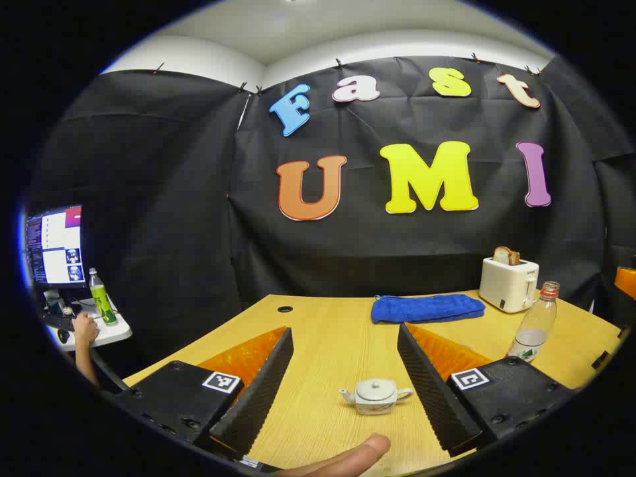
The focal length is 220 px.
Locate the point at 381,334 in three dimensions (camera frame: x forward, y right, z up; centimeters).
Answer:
(44.9, 14.9, -26.8)

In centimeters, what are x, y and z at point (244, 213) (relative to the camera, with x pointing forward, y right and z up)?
(88.9, -32.5, 12.4)

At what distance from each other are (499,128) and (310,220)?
90.6 centimetres

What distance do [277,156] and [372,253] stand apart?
65.3cm

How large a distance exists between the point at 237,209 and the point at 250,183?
0.478ft

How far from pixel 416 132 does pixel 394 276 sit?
630 mm

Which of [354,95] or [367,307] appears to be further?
[354,95]

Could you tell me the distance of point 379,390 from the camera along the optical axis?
0.617 ft

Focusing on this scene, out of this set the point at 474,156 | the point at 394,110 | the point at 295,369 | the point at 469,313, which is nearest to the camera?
the point at 295,369

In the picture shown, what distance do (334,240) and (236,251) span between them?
1.475ft

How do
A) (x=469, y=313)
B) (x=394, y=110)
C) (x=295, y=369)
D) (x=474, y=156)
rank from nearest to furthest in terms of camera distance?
(x=295, y=369) → (x=469, y=313) → (x=474, y=156) → (x=394, y=110)

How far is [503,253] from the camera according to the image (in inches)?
17.93

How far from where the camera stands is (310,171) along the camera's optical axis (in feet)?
2.746

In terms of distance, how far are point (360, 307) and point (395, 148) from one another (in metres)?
0.657

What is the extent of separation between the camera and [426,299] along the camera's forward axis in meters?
0.553

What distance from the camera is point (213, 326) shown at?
2.530ft

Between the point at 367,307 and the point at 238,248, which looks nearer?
the point at 367,307

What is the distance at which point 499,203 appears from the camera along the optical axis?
525 mm

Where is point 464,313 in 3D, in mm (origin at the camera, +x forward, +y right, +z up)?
(434, 385, -231)

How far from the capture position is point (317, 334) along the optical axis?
48.5 cm

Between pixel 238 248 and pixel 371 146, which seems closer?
pixel 371 146

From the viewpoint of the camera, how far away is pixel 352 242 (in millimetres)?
741

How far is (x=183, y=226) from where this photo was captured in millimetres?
726
